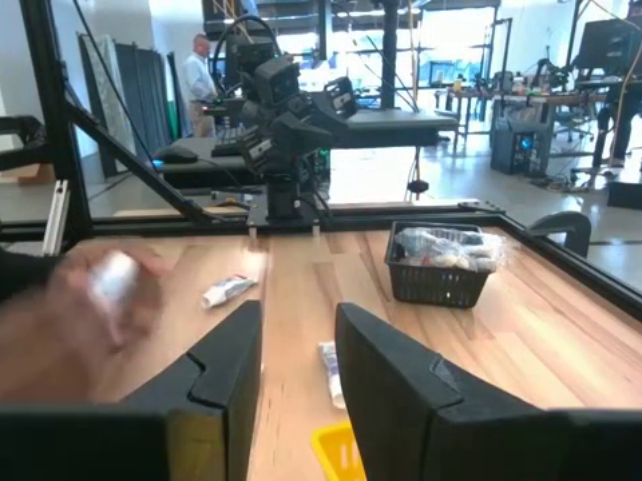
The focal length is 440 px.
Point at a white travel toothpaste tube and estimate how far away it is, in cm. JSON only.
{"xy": [229, 287], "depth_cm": 53.6}
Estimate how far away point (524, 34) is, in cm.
388.8
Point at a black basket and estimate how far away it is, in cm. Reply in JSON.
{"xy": [443, 286], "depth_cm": 47.1}
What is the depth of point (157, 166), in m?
1.057
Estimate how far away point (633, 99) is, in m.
3.622
